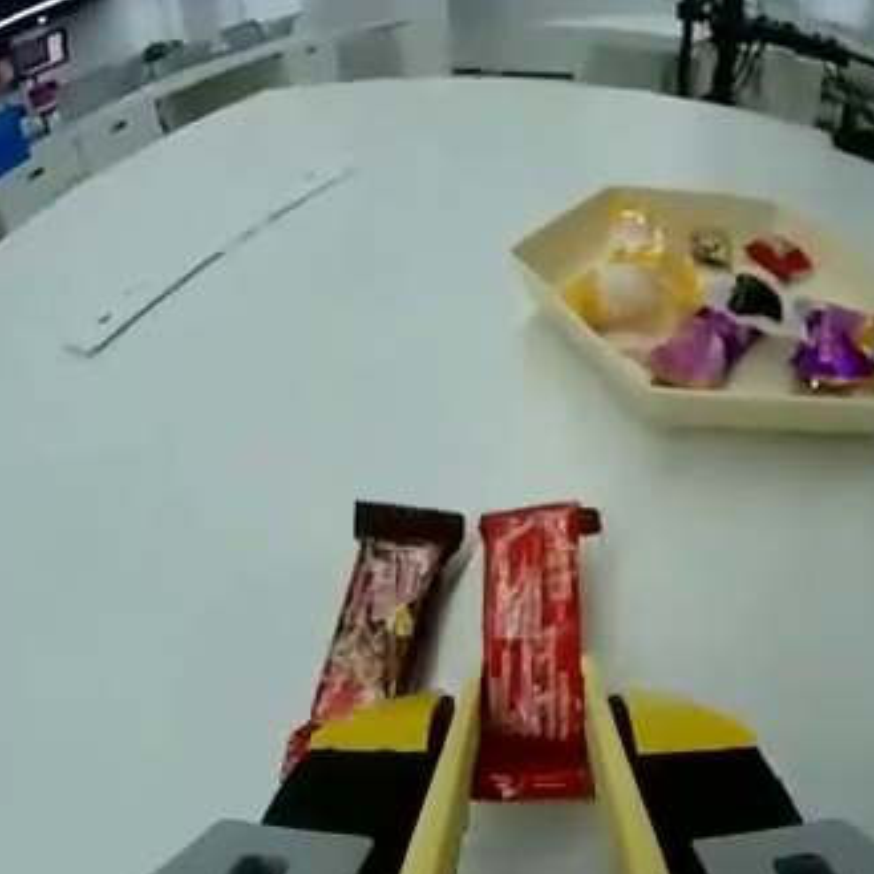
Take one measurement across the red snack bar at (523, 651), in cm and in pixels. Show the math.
Physical span ≈ 2.5 cm
Opposite edges: (483, 650), (579, 653)
Span in pixels = √((579 − 483)² + (653 − 650)²) = 96 px
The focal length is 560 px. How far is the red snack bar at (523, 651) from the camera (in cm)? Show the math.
Depth = focal length × physical span ÷ span in pixels = 560 × 2.5 ÷ 96 = 14.6 cm
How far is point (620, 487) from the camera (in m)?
0.205
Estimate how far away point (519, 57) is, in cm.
380.7
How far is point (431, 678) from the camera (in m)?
0.158
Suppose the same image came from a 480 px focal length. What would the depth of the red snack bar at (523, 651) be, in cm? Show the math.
Depth = focal length × physical span ÷ span in pixels = 480 × 2.5 ÷ 96 = 12.5 cm
